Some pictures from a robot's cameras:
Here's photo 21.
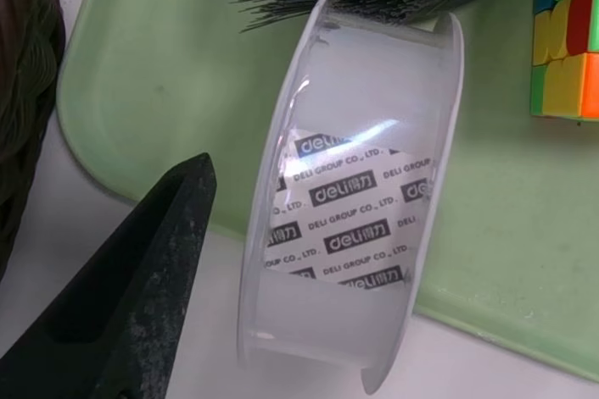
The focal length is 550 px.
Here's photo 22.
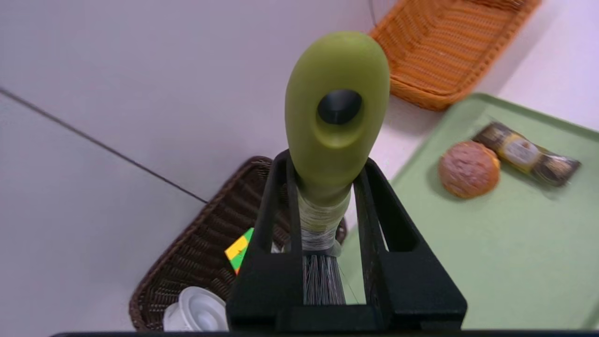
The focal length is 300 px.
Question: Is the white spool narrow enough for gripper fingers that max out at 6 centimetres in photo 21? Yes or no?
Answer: yes

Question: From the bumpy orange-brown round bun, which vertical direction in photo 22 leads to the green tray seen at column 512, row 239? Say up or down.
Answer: down

